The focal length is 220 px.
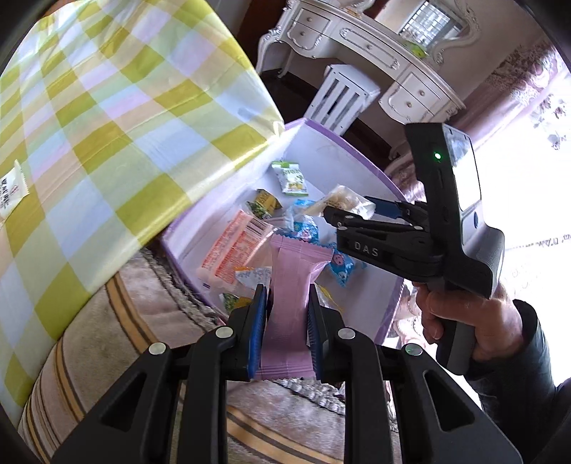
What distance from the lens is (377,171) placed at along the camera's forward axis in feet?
1.137

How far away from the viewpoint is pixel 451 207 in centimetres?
9.9

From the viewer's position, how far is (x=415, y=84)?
2.580ft

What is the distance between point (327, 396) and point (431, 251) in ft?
0.357

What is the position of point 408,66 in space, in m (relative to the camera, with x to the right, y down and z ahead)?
(0.629, -0.880, 0.742)

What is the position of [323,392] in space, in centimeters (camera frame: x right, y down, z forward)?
(2.2, 9.4, 10.9)

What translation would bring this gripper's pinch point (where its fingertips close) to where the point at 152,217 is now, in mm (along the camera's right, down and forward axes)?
(-104, -51, 18)

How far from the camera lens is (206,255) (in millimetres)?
255

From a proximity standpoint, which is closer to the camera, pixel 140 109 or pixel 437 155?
pixel 437 155

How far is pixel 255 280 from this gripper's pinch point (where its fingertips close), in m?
0.117

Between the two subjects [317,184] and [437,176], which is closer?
[437,176]

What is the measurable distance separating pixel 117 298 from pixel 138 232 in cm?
5.3

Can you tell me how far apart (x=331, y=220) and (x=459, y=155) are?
141mm

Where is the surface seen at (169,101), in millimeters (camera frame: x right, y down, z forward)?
(-139, -162, 197)

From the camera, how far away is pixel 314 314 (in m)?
0.094

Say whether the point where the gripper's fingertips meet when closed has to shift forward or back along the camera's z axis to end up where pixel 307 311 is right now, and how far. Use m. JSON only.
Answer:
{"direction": "back", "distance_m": 0.025}

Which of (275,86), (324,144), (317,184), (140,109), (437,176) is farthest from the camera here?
(275,86)

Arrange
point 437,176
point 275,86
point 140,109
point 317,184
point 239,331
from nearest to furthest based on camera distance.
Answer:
point 239,331
point 437,176
point 140,109
point 317,184
point 275,86

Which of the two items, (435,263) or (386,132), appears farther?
(386,132)

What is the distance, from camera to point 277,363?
0.304ft

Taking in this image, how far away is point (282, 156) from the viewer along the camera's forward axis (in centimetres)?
39.8

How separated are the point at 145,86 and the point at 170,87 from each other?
0.038 meters

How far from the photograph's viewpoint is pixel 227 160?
7.74 inches

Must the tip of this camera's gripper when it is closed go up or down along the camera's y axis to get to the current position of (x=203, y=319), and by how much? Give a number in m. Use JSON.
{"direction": "down", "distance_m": 0.019}

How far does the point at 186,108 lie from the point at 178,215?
0.447ft

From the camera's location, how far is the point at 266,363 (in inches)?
3.66

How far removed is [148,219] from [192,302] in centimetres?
7.2
